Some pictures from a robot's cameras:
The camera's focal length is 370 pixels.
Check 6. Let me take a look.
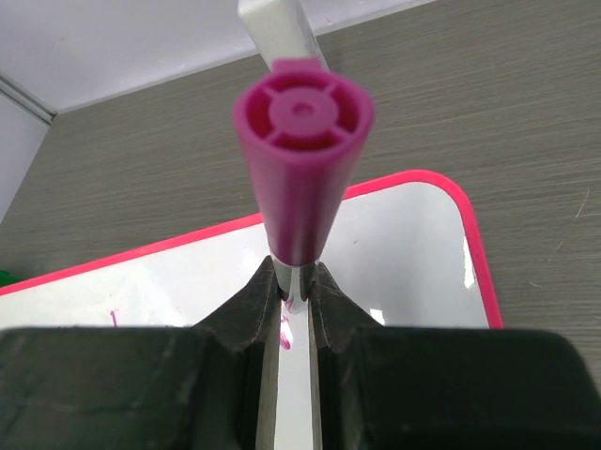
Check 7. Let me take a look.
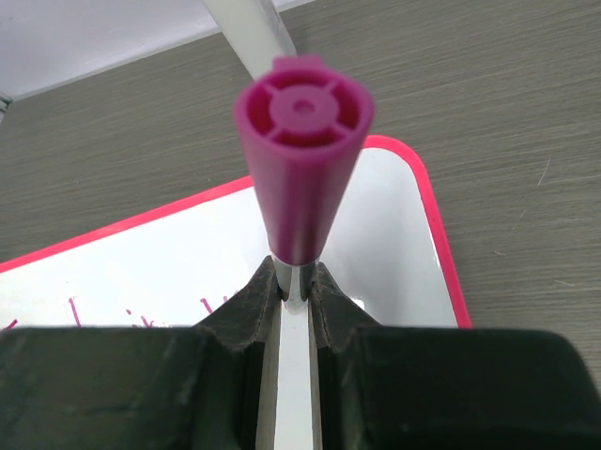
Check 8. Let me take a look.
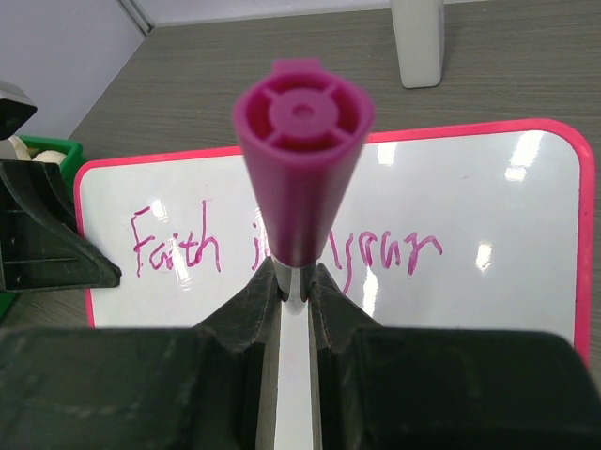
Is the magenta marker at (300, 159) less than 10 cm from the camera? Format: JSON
{"answer": true}
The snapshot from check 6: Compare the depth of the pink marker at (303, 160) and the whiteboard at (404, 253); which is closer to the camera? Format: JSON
{"answer": "pink marker"}
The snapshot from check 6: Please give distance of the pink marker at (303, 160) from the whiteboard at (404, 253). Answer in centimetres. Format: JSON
{"answer_cm": 14.0}
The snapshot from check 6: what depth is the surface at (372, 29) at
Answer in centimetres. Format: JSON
{"answer_cm": 48.9}
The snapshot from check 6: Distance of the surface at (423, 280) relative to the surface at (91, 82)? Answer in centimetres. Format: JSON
{"answer_cm": 77.5}
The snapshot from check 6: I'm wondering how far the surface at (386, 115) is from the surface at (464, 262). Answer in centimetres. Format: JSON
{"answer_cm": 28.9}
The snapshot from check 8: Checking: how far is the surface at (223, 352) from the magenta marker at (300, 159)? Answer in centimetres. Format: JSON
{"answer_cm": 2.4}
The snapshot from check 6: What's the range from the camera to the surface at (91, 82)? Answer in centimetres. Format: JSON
{"answer_cm": 71.0}
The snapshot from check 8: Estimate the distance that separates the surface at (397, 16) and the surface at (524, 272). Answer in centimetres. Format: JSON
{"answer_cm": 30.3}
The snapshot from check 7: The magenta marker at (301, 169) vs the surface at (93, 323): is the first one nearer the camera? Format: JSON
{"answer": true}
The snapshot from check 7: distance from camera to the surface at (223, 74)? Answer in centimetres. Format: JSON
{"answer_cm": 50.4}
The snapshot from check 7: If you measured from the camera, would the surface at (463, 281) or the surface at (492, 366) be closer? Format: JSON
{"answer": "surface at (492, 366)"}
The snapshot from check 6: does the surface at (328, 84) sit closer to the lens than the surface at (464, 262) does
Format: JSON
{"answer": true}
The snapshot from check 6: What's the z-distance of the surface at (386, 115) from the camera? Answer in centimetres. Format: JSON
{"answer_cm": 41.6}
